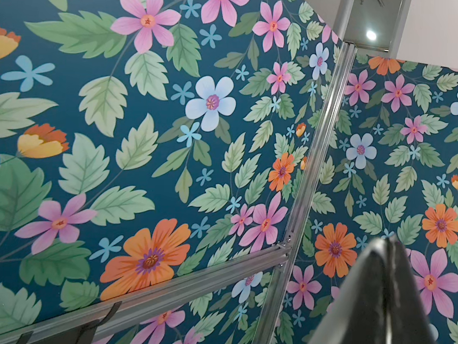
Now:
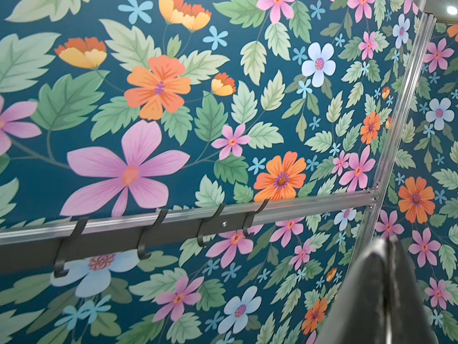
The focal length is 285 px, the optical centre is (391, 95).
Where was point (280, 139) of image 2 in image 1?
[150, 205]
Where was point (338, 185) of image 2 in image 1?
[238, 247]
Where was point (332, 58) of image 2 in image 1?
[230, 95]
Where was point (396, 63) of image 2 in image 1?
[313, 96]
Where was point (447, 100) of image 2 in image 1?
[368, 136]
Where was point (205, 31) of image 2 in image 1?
[8, 63]
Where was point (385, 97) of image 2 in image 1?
[300, 134]
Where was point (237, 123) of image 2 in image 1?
[70, 195]
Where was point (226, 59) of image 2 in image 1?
[49, 105]
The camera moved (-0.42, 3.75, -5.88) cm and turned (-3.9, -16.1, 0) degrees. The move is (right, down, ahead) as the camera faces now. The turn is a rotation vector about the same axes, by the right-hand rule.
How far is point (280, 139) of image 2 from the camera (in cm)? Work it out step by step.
In image 1: (150, 205)
Lens distortion: small, but non-square pixels can throw off triangulation
Estimated depth ≈ 56.5 cm
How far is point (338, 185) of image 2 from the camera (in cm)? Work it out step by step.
In image 1: (238, 247)
Lens distortion: small, but non-square pixels can throw off triangulation
Estimated depth ≈ 74.0 cm
